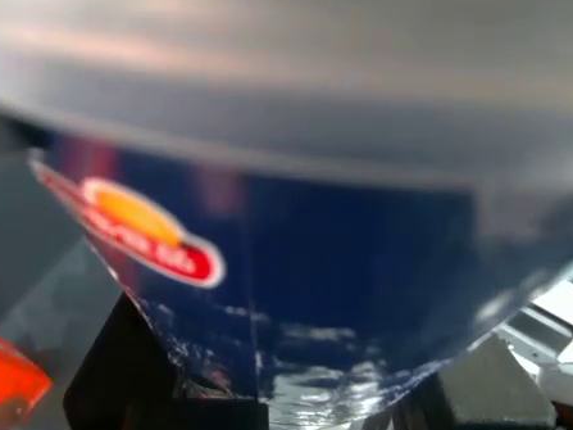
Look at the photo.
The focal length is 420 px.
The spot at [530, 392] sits seven centimetres from the camera.
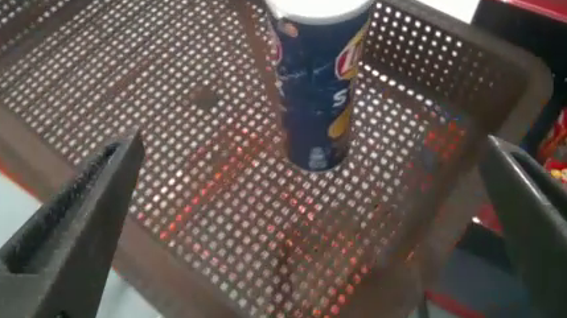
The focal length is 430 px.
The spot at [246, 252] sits forty-one centimetres from the camera.
